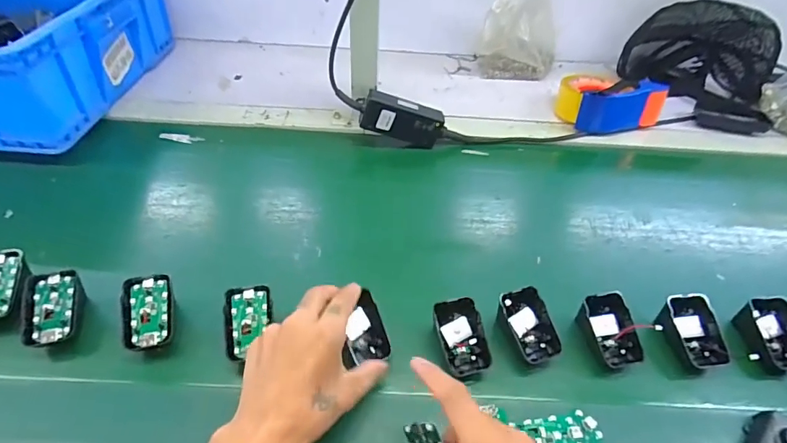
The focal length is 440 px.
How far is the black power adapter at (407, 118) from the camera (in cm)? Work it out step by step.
Edge pixels: (364, 107), (441, 133)
True size ≈ 11.7 cm
Size in pixels = √((441 - 364)² + (133 - 107)²) = 81 px
Distance = focal length · true size / size in pixels = 440 · 11.7 / 81 = 63.6 cm
